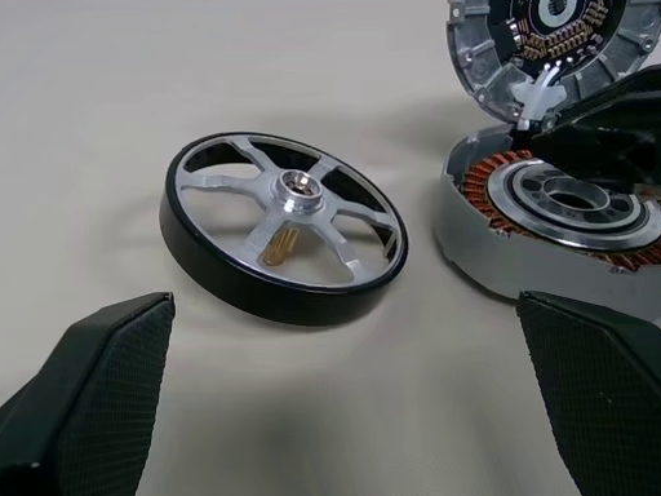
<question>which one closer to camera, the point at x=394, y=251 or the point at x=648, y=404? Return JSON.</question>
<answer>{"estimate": "point at x=648, y=404"}</answer>
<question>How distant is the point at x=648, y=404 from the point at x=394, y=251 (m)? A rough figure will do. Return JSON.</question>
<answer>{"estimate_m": 0.11}</answer>
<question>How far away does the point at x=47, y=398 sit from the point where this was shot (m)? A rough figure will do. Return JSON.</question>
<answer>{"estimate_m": 0.06}</answer>
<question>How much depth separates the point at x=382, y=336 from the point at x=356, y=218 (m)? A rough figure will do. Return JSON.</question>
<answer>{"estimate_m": 0.04}</answer>
